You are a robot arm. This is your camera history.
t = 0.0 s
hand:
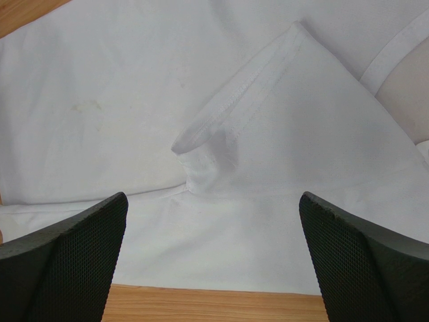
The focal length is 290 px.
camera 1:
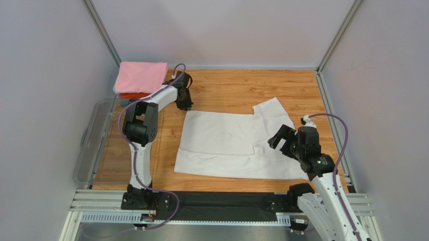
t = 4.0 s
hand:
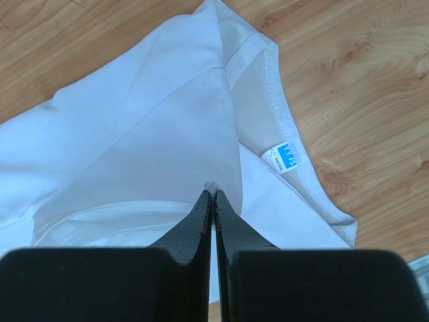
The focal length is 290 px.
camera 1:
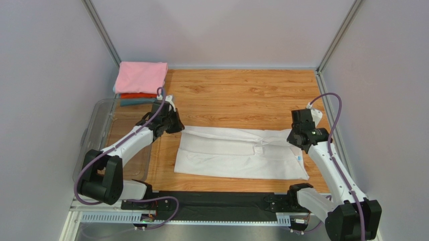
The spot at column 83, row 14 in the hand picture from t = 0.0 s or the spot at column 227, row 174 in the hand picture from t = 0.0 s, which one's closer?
the spot at column 227, row 174 in the hand picture from t = 0.0 s
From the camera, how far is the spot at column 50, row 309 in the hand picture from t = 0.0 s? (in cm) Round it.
about 8 cm
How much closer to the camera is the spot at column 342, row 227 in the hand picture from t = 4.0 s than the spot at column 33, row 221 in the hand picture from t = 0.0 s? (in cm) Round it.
16 cm
